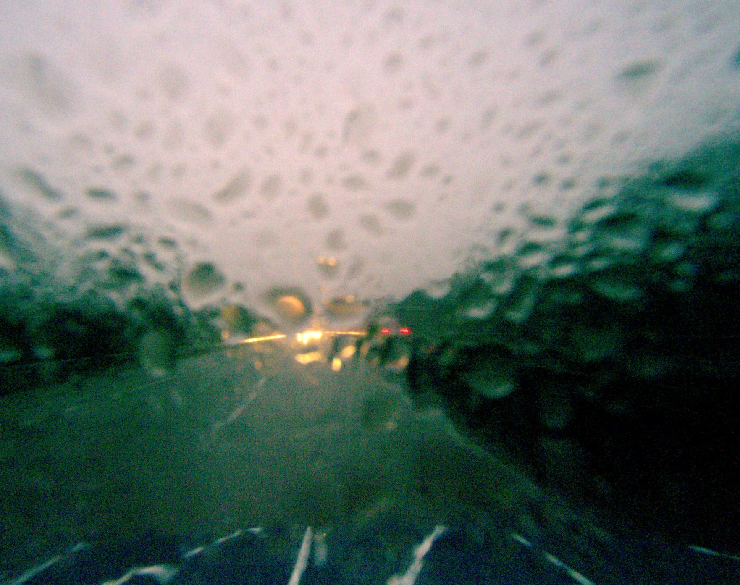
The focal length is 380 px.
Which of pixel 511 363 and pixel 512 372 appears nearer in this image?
pixel 512 372

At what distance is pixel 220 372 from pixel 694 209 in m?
52.7

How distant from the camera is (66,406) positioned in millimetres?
8187

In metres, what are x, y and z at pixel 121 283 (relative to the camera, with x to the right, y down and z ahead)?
(-32.69, -1.32, 46.24)

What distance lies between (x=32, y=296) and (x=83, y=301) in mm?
4224

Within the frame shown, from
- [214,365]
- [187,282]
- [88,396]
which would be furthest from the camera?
[187,282]

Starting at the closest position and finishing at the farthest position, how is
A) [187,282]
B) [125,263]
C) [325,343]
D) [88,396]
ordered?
[325,343], [88,396], [125,263], [187,282]

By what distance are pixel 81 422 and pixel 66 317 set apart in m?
34.4

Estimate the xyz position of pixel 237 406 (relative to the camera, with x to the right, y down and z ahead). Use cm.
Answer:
(-303, 259, 817)

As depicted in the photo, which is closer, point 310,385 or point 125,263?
point 310,385

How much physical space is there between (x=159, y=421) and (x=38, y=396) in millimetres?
6480

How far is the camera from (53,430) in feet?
19.7

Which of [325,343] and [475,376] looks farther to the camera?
[475,376]

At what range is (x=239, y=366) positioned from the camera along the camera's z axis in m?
17.9

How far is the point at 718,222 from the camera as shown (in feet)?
146

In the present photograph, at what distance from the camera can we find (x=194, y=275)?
64583 mm

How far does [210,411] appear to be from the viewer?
24.8 feet

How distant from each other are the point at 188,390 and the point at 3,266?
43827 mm

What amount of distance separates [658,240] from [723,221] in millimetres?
4797

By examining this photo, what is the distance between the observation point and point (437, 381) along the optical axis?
10.5 metres

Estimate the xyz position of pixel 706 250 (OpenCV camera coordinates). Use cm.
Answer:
(2983, -339, 4032)

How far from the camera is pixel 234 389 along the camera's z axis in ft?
34.6

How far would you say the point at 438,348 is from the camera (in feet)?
43.3
